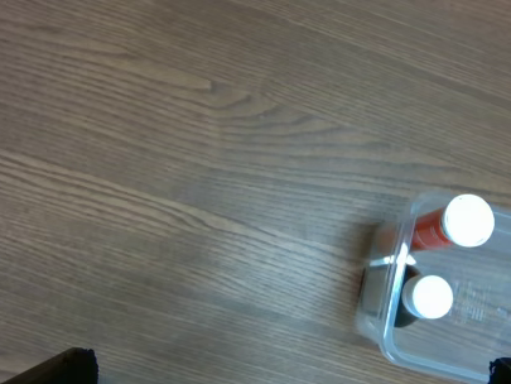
Query: If the image is split into two equal columns numbered 0 and 1 from the right, which holds the white cap at column 428, row 297, column 0 or column 1?
Result: Column 0.
Query: To drag the white cap at column 428, row 297 toward the middle of the image, which side of it do you hold, left or right?
Result: Left.
